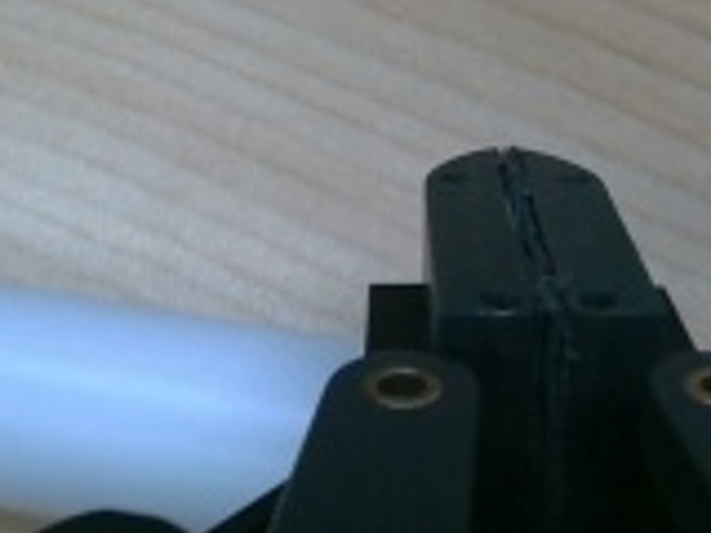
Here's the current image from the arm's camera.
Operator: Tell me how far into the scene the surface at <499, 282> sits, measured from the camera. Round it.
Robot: Around 3 inches.
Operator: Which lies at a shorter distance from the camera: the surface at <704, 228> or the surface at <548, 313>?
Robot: The surface at <548, 313> is closer.
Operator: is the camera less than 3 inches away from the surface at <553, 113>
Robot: No
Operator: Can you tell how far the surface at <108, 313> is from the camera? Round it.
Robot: About 5 inches from the camera.
